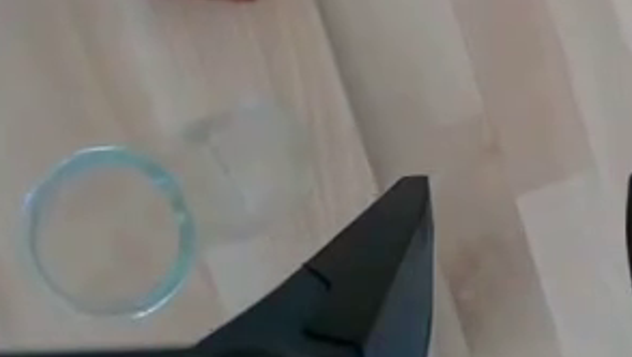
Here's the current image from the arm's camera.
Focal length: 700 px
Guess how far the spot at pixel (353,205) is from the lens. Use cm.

It's about 33.5 cm away.

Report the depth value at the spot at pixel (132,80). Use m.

0.343 m from the camera.

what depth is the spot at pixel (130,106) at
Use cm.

Close to 34.5 cm.

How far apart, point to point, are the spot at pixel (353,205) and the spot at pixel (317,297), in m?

Best guess: 0.264 m.

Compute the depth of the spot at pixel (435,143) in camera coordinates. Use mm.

About 365 mm from the camera.

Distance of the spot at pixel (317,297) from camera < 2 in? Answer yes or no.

No

